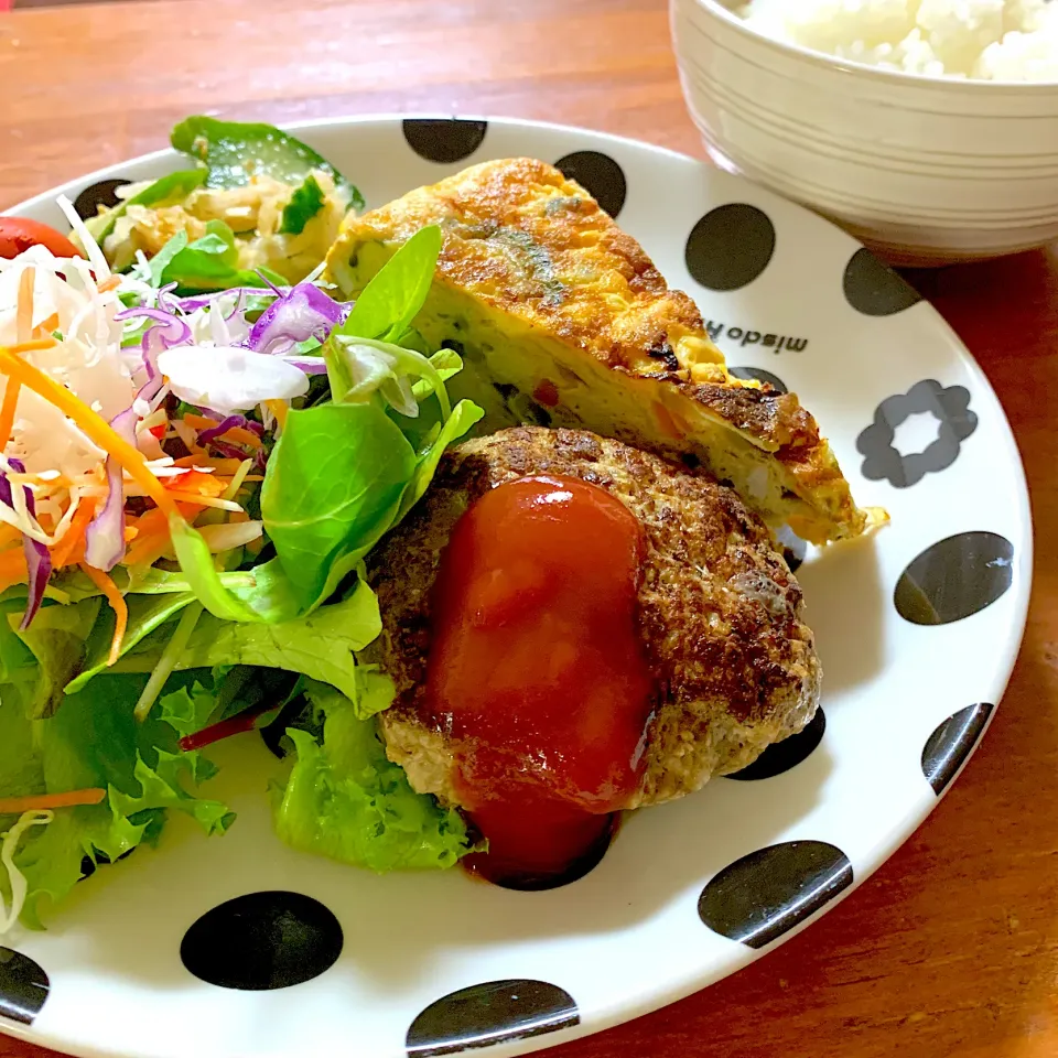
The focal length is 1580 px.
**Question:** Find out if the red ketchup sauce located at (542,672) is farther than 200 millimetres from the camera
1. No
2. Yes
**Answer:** 2. Yes

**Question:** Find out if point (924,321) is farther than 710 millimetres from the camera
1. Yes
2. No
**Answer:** 2. No

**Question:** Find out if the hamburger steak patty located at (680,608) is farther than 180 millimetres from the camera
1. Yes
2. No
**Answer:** 1. Yes

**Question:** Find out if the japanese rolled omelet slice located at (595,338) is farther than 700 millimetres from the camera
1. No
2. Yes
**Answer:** 1. No

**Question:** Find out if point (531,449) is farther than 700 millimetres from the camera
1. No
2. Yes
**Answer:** 1. No

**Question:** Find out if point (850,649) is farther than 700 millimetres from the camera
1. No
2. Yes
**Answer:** 1. No

